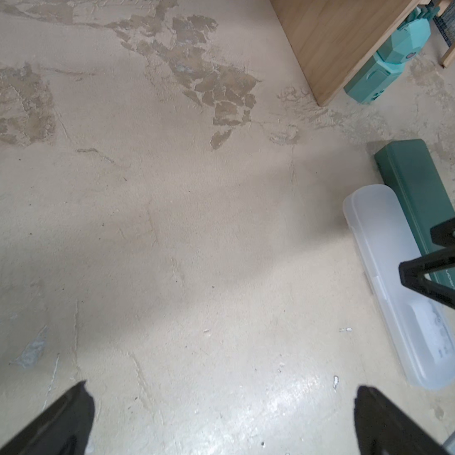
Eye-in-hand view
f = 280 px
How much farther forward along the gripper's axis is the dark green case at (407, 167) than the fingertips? About 0.303 metres.
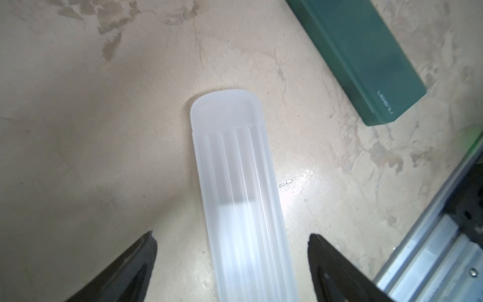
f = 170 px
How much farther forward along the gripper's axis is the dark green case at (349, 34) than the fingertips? About 0.165 metres.
